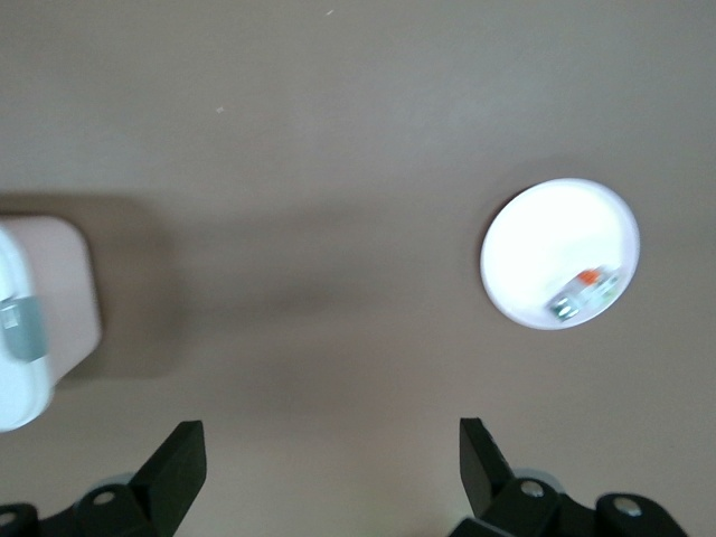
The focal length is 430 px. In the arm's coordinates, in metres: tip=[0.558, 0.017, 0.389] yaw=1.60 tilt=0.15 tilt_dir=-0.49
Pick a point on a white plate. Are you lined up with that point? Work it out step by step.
White plate: pixel (546, 233)
Spot straight below the gripper: (371, 242)
Gap right in the image ~ 0.213 m
Gap up in the image ~ 0.014 m
Image right, in the arm's axes = (cos(yaw), sin(yaw)) = (cos(1.60), sin(1.60)) = (-0.029, 1.000)
Image up, in the arm's axes = (-sin(yaw), cos(yaw)) = (-1.000, -0.029)
Move = gap right * image right + gap up * image up = 0.213 * (-0.029, 1.000) + 0.014 * (-1.000, -0.029) = (-0.020, 0.213) m
New position = tip + move = (0.558, 0.017) + (-0.020, 0.213) = (0.538, 0.230) m
Length of the move = sqrt((-0.020)**2 + 0.213**2) = 0.214 m
Lined up (within 0.02 m)? 0.214 >= 0.02, so no
